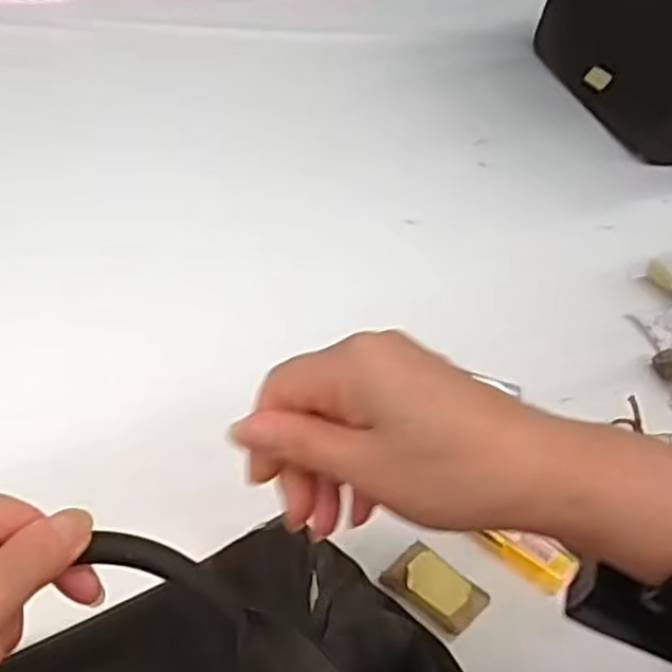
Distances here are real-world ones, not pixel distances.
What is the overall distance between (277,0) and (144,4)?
0.514ft

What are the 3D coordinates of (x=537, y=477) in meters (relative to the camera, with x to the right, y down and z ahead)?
(0.064, 0.047, 0.252)

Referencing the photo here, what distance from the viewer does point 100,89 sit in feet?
2.86

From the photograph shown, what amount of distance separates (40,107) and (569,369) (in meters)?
0.62

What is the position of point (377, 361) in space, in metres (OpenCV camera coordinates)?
(0.014, 0.010, 0.273)

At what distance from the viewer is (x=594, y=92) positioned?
795 millimetres

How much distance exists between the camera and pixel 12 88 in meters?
0.84

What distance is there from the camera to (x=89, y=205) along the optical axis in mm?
788

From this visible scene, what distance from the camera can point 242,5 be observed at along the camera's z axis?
94.2 cm

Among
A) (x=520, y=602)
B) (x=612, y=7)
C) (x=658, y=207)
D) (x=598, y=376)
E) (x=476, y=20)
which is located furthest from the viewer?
(x=476, y=20)

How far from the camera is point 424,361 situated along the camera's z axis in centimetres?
28.1

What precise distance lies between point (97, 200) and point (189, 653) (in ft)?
1.92

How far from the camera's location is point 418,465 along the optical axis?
0.855 ft

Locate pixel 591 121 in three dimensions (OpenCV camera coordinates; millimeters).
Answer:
(238, -199, 778)

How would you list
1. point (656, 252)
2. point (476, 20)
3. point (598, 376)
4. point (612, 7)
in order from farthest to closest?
point (476, 20) → point (612, 7) → point (656, 252) → point (598, 376)

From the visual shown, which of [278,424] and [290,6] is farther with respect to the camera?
[290,6]

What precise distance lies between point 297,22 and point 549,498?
801 millimetres

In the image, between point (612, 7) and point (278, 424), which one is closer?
point (278, 424)

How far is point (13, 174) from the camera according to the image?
0.80 m

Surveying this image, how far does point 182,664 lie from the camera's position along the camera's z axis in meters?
0.31

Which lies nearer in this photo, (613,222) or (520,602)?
(520,602)

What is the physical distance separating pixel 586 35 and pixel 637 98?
0.10m

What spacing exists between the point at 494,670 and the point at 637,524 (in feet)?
0.66
